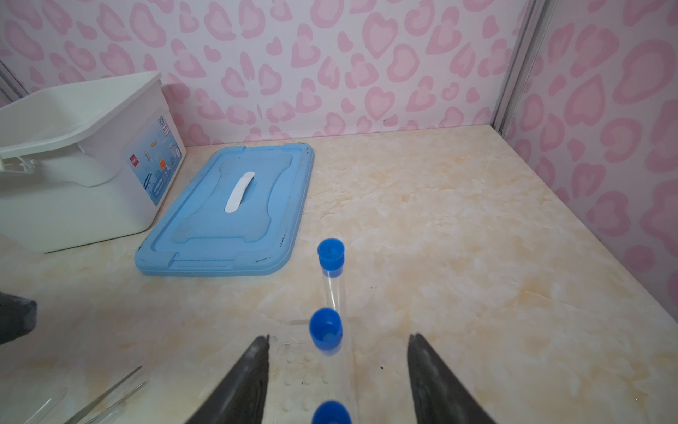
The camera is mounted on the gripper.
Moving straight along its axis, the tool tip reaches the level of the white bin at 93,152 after 25.7 cm.
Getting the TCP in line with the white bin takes 32.0 cm left and 1.3 cm up.
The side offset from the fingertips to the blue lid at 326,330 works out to 0.4 cm left.
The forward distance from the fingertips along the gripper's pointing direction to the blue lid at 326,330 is 1.4 cm.
